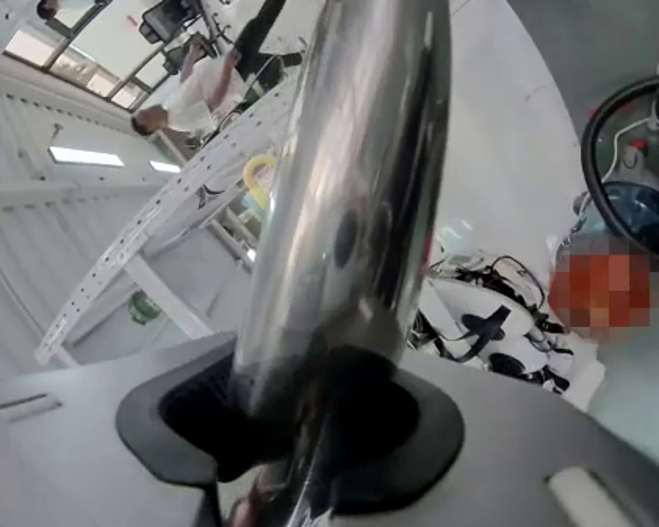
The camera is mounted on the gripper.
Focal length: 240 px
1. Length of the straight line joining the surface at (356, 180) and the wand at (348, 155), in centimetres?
It's about 0.7 centimeters.
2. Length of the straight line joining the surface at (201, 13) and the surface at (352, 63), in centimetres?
It's about 376.8 centimeters.
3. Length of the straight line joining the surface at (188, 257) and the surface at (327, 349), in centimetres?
It's about 72.7 centimeters.
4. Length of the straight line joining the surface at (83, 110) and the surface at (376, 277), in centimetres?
It's about 513.8 centimeters.
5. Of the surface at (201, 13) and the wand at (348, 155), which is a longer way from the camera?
The surface at (201, 13) is farther.
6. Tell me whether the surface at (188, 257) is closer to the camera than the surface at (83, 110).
Yes
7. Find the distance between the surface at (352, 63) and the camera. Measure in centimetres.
Roughly 5.3 centimeters.
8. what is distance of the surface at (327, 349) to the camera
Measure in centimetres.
About 7.2 centimeters from the camera.
